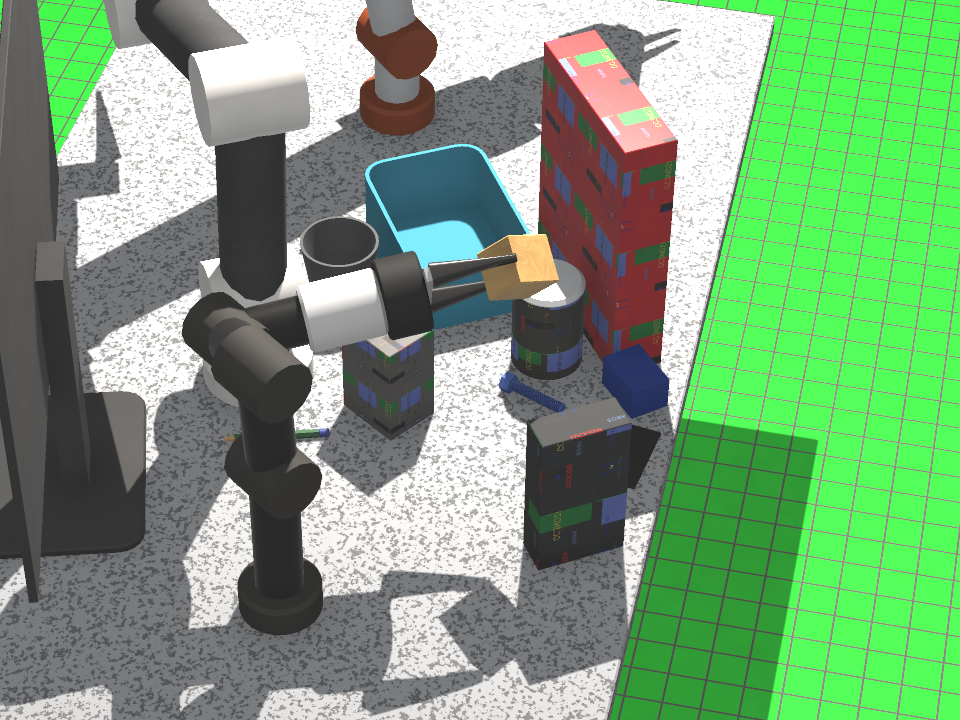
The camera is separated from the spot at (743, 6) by 4.4 m.
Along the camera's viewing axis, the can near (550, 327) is 2.7 m out.
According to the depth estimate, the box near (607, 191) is 2.6 m from the camera.
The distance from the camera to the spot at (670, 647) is 3.4 m.
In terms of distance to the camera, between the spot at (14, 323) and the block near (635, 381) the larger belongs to the block near (635, 381).
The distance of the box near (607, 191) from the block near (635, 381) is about 0.2 m.
